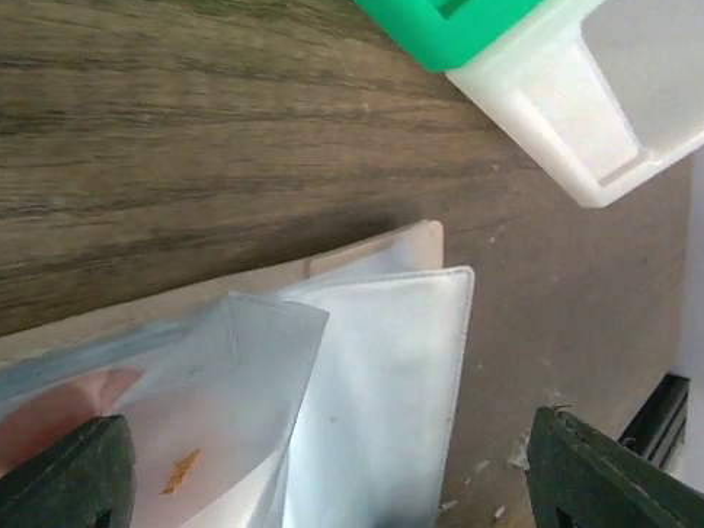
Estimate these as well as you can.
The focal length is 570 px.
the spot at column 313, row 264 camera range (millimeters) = 131
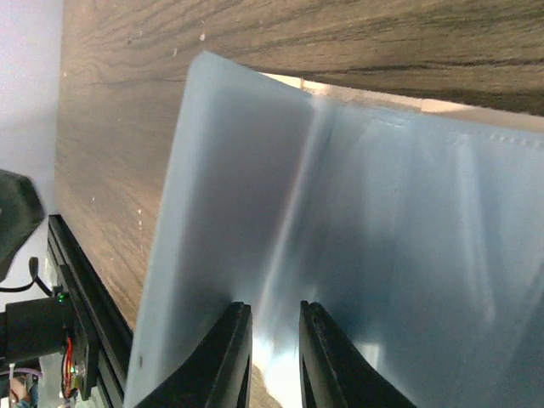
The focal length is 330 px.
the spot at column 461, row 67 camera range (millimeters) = 75
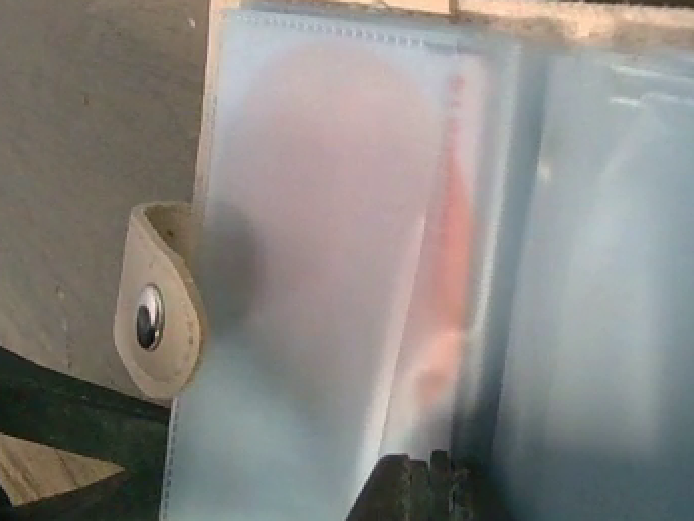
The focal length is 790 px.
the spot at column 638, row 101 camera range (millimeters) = 71
